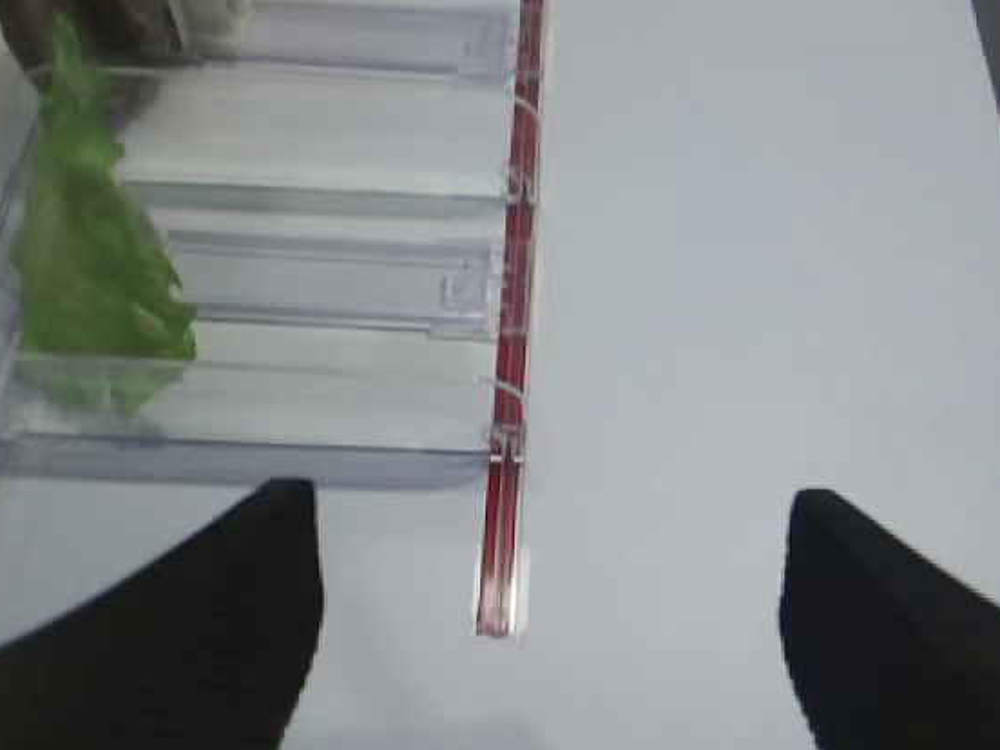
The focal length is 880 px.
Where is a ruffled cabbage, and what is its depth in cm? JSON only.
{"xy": [89, 249], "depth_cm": 24.2}
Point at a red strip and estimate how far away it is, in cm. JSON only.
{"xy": [511, 486], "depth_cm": 29.3}
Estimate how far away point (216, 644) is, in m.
0.09
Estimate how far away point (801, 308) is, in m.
0.33
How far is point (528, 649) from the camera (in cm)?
26.9
